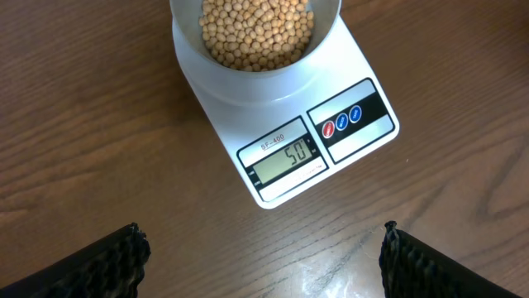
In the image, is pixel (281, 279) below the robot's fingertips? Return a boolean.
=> True.
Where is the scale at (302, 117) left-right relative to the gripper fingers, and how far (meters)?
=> For the scale at (302, 117): 0.032 m right.
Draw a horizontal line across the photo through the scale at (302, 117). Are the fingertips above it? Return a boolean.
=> False.
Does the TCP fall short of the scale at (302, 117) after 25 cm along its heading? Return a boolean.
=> False
